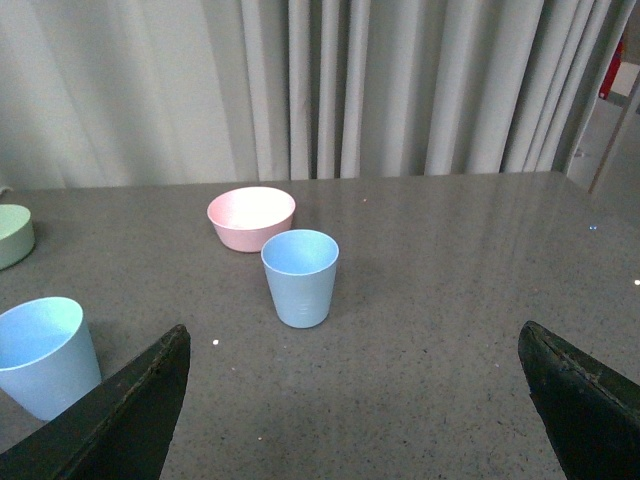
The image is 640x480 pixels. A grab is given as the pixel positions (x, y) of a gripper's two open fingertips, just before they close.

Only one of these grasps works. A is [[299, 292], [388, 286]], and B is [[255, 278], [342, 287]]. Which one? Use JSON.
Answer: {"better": "B", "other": "finger_hits_object"}

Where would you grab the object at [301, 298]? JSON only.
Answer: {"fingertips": [[257, 275], [344, 270]]}

